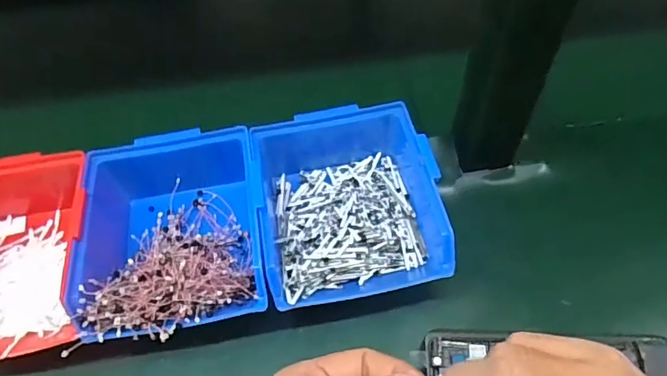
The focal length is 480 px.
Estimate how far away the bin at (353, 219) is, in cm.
36.1
